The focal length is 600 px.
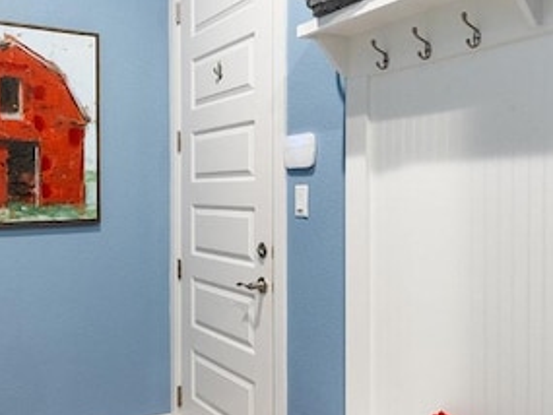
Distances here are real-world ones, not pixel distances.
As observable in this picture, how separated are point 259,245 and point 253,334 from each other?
0.35m

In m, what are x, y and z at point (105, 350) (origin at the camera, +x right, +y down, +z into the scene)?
(-0.79, 0.65, 2.66)

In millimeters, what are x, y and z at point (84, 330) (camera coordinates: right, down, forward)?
(-867, 553, 2601)

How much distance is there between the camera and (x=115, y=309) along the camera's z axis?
2.68 m

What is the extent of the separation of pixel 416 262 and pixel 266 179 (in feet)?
2.42

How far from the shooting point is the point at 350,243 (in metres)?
1.77

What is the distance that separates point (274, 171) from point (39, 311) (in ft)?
4.00

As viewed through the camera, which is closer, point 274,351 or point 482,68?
point 482,68

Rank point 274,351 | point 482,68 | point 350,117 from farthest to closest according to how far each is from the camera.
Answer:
point 274,351
point 350,117
point 482,68

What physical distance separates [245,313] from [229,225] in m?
0.35

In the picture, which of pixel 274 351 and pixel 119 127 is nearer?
pixel 274 351

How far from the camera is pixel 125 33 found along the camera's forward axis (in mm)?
2668

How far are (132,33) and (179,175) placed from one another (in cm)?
69

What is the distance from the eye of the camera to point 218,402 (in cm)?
252

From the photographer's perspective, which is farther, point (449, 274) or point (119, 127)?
point (119, 127)

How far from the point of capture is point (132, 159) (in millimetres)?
2716

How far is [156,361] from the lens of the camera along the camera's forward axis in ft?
9.23

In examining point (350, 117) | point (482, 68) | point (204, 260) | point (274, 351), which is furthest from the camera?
point (204, 260)

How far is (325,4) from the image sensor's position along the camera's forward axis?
1.56 m

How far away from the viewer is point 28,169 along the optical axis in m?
2.41

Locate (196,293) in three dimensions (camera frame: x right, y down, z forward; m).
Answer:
(-0.36, 0.39, 2.65)

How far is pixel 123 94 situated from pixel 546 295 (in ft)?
6.50

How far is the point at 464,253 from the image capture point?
1469 mm
